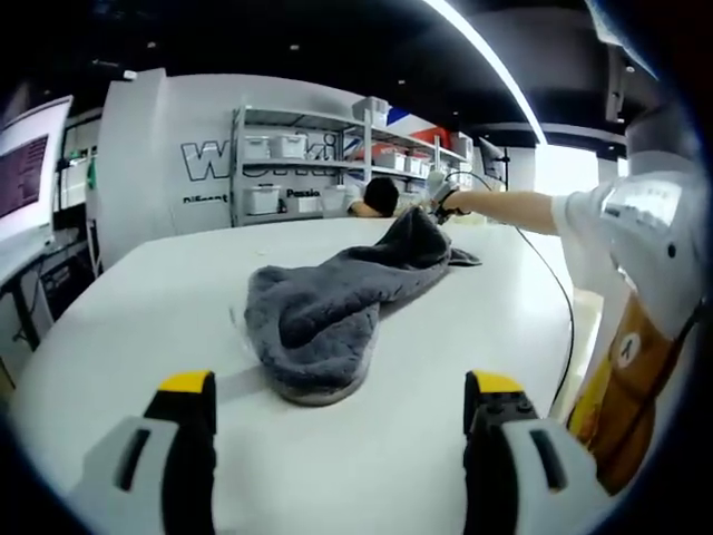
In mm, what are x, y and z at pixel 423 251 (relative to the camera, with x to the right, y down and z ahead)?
(136, -31, 434)

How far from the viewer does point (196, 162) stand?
6.292 ft

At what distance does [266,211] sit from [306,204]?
414 millimetres

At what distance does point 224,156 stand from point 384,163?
2.190 meters

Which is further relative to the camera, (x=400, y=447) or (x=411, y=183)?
(x=411, y=183)

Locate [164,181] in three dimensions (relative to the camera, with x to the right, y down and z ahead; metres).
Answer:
(-1.969, -0.906, 1.745)

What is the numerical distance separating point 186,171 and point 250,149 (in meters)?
0.754

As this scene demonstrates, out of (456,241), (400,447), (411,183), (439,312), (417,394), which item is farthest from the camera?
(411,183)

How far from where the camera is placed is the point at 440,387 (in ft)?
0.541

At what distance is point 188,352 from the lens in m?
0.186

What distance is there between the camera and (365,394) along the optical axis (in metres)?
0.163

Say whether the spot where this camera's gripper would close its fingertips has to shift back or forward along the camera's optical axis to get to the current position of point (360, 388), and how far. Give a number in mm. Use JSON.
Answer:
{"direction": "forward", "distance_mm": 45}

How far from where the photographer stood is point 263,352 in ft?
0.523

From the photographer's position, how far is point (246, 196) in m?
2.195

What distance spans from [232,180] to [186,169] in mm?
558

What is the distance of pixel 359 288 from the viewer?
0.262 meters

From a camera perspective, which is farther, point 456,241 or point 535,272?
point 456,241

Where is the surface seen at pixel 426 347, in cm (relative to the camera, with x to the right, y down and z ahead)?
(7.5, 8.1, 22.1)

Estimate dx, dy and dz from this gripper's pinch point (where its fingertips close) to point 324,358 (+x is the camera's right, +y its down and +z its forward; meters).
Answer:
(-0.020, 0.022, 0.052)

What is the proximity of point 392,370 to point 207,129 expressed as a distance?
9.304ft

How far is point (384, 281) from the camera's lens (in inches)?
11.56

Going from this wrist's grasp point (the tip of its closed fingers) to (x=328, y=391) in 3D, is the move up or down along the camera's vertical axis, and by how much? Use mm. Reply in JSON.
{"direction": "down", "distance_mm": 41}

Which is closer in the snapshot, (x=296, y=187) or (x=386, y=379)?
(x=386, y=379)

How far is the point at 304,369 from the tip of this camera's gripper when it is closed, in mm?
51

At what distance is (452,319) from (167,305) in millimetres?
408

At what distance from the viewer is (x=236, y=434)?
4.47 inches

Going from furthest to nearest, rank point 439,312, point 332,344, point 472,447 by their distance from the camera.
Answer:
point 439,312, point 332,344, point 472,447
